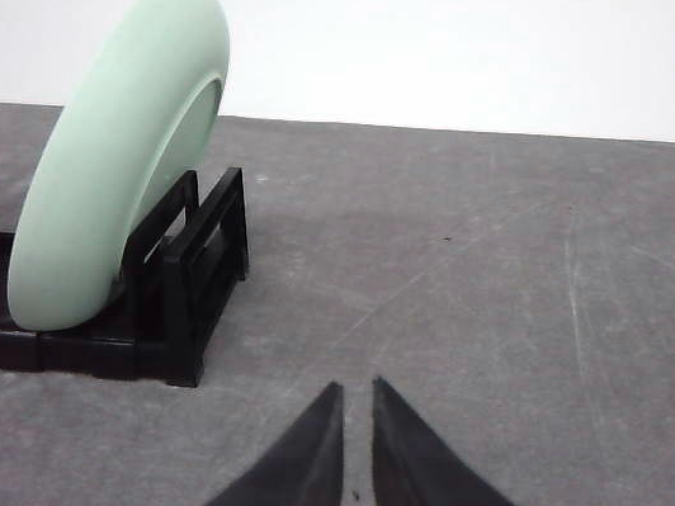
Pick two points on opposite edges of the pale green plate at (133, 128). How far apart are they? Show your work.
Actual size ≈ 17.4 cm
Edge pixels: (14, 320), (215, 0)
Apparent size = √((215 - 14)² + (320 - 0)²) = 378 px
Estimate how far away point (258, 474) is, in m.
0.084
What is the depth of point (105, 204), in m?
0.232
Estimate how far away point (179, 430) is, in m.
0.278
